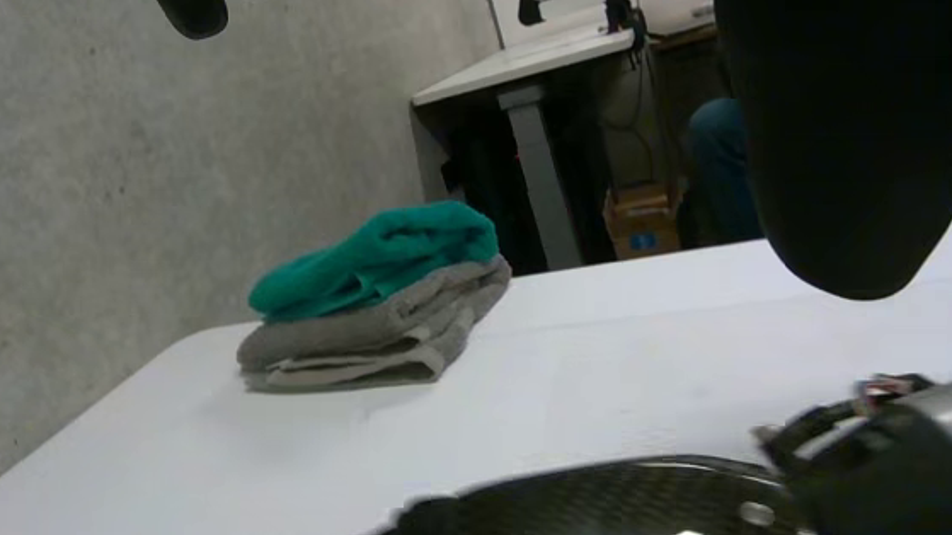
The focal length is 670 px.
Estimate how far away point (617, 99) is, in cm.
218.8
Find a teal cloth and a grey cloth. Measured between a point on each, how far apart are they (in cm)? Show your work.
Teal cloth: pixel (402, 244), depth ~ 59.1 cm
Grey cloth: pixel (407, 338), depth ~ 57.6 cm
Offset across the image ~ 8.0 cm
Depth offset = 59.1 - 57.6 = 1.5 cm
Distance = sqrt(offset across the image**2 + depth offset**2) = sqrt(8.0**2 + 1.5**2) = 8.1 cm
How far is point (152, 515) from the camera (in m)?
0.493
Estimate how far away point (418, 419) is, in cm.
51.3
